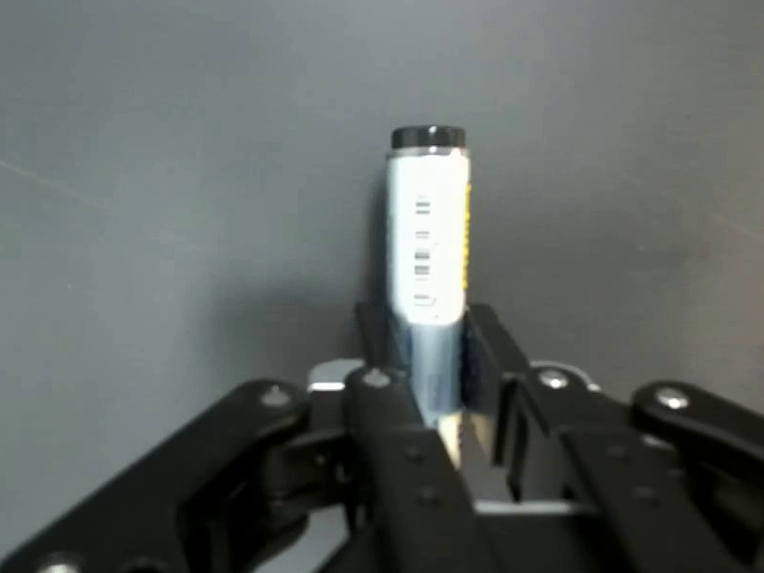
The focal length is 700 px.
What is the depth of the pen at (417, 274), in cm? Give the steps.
Actual size: about 1.9 cm
Edge pixels: (384, 274), (467, 276)
Size in the image = sqrt((467 - 384)^2 + (276 - 274)^2) = 83 px
Distance = focal length * actual size / size in the image = 700 * 1.9 / 83 = 16.0 cm
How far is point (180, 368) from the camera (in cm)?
20.3
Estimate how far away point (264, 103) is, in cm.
19.5
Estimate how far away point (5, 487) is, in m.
0.210
